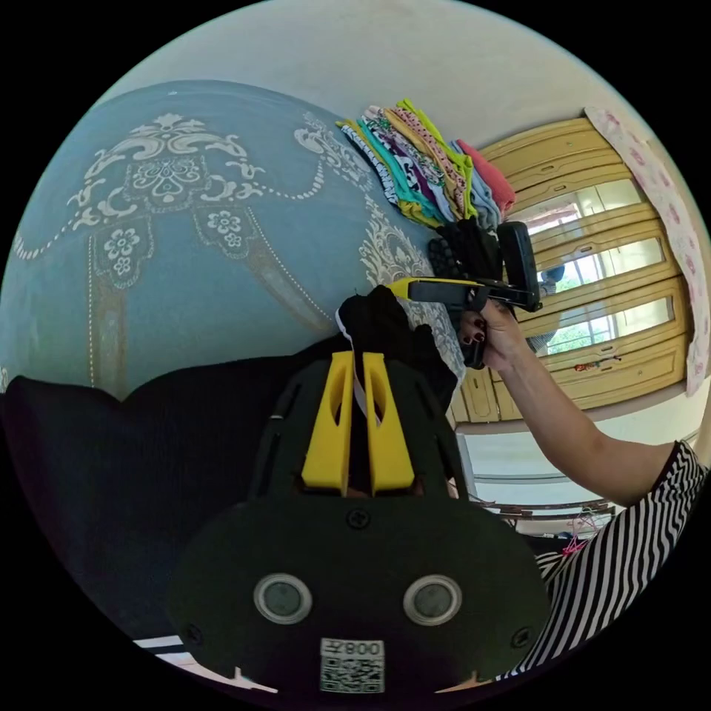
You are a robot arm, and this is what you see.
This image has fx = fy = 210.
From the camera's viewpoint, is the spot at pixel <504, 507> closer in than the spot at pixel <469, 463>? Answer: Yes.
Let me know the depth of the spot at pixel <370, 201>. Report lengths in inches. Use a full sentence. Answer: The range from the camera to the spot at pixel <370, 201> is 14.5 inches.
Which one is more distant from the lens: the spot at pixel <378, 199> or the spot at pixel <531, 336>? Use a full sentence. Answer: Measured from the camera, the farther of the spot at pixel <378, 199> and the spot at pixel <531, 336> is the spot at pixel <531, 336>.
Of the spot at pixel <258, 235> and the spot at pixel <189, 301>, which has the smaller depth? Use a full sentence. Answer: In the comparison between the spot at pixel <258, 235> and the spot at pixel <189, 301>, the closer to the camera is the spot at pixel <189, 301>.
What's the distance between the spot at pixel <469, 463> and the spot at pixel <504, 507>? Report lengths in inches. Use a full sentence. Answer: The spot at pixel <469, 463> and the spot at pixel <504, 507> are 31.9 inches apart.
